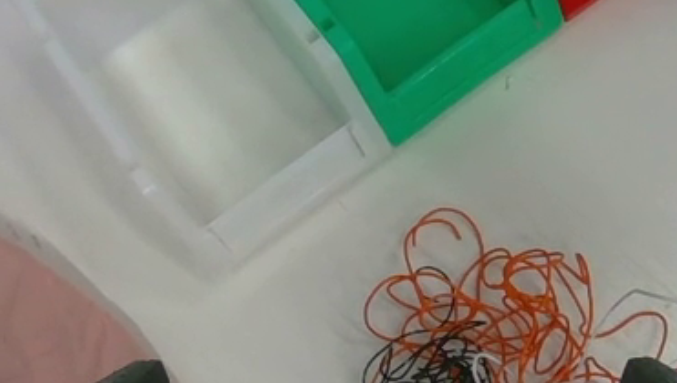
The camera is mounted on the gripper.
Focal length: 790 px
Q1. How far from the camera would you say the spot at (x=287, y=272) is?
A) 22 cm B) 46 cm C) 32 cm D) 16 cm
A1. B

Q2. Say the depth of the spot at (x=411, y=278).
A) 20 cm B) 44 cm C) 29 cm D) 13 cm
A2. B

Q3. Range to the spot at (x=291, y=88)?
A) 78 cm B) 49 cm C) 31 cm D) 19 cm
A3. B

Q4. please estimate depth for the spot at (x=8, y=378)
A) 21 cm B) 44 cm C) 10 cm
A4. B

